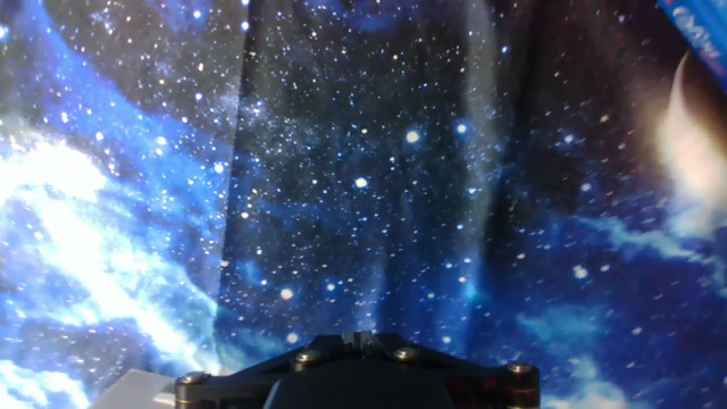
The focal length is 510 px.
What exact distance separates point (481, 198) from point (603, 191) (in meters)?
0.09

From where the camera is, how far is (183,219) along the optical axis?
425 millimetres

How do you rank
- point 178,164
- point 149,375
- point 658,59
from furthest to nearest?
point 149,375 → point 178,164 → point 658,59

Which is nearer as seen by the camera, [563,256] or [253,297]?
[563,256]

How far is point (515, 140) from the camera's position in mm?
389

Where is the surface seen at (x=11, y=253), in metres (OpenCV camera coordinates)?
(-0.306, 0.047, 0.443)

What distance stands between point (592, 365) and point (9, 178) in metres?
0.51

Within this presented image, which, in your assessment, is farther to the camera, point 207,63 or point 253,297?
point 253,297

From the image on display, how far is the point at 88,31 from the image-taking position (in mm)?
407

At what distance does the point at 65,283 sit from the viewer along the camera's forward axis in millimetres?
442

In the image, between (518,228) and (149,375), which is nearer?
(518,228)

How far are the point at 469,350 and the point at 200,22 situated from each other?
13.29 inches

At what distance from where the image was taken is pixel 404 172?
1.322ft

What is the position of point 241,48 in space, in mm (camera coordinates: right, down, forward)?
(-98, -117, 399)

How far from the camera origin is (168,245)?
0.43 meters

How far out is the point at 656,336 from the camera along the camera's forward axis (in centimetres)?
40.7

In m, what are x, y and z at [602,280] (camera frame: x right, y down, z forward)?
(0.184, 0.063, 0.404)

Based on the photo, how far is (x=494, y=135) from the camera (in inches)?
15.35

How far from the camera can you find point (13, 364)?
461mm

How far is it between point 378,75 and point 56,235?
0.993 ft

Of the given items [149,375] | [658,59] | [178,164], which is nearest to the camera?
[658,59]

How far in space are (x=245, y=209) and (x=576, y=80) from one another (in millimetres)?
274

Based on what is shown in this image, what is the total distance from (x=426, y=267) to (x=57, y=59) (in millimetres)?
340
